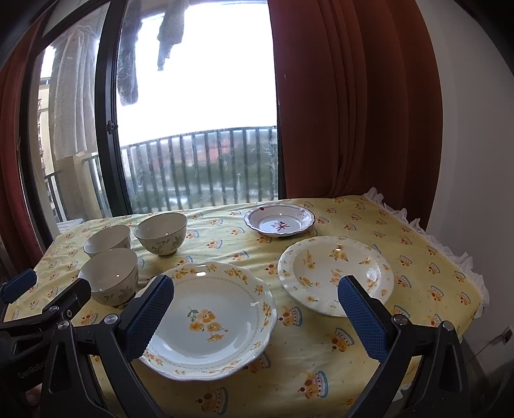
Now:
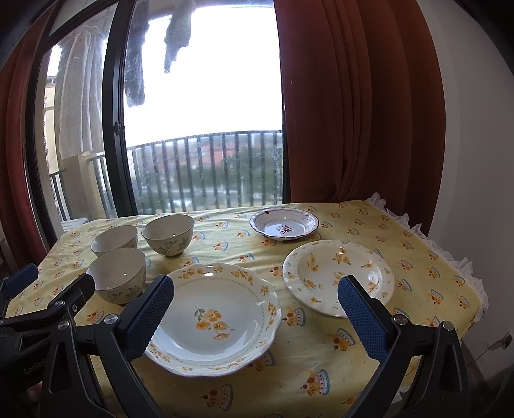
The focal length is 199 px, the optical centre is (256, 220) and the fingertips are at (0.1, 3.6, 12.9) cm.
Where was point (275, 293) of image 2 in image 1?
[270, 292]
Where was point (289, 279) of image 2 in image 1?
[285, 277]
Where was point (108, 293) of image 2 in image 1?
[101, 295]
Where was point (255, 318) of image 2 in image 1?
[249, 320]
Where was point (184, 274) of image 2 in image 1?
[177, 274]
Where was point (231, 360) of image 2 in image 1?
[225, 363]
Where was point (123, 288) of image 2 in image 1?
[115, 290]
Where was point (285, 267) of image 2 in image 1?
[281, 265]
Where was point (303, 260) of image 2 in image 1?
[298, 257]
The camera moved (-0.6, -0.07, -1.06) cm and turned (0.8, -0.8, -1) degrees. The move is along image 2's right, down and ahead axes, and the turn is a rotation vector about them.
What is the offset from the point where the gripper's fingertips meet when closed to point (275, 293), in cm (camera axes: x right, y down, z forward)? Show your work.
In image 1: (270, 292)
Lens distortion: small
Without the rotation = (270, 292) rotated by (-0.8, 0.8, 1) degrees = (272, 295)
Disparity in x = 272 - 275 = -3 px, too small to triangulate
Estimated depth: about 26.9 cm
Right of the camera: about 2.7 cm
Down from the camera: about 10.4 cm
From the fingertips = (right, down, depth) - fingertips = (2.7, 10.4, 26.9) - (0.1, 3.6, 12.9) = (2.6, 6.8, 14.0) cm
Between the fingers? no
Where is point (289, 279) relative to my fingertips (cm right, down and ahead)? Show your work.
In image 1: (285, 277)
Lens distortion: small
Without the rotation = (285, 277) rotated by (-0.8, 0.8, 1) degrees = (287, 281)
Disparity in x = 287 - 289 = -2 px, too small to triangulate
Estimated depth: about 29.8 cm
Right of the camera: about 5.3 cm
Down from the camera: about 9.1 cm
From the fingertips = (right, down, depth) - fingertips = (5.3, 9.1, 29.8) - (0.1, 3.6, 12.9) = (5.2, 5.5, 16.9) cm
Between the fingers? no
